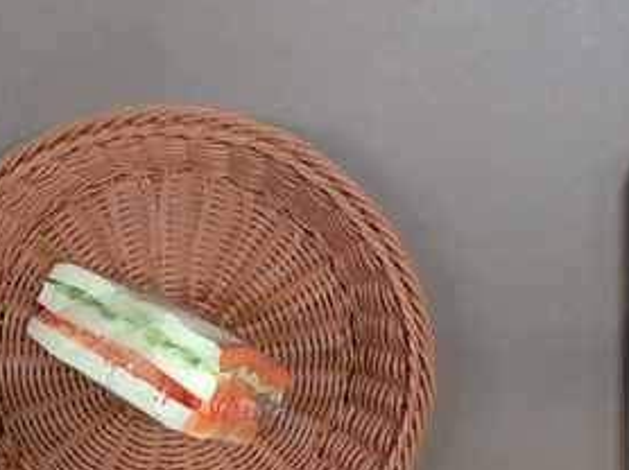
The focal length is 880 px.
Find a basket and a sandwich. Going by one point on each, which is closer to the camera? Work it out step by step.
Basket: at (16, 466), depth ~ 52.1 cm
Sandwich: at (159, 351), depth ~ 42.5 cm
Compare the depths: 42.5 < 52.1
Closer: sandwich
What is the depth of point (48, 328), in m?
0.48
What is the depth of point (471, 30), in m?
0.51
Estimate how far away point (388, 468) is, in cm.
48.8
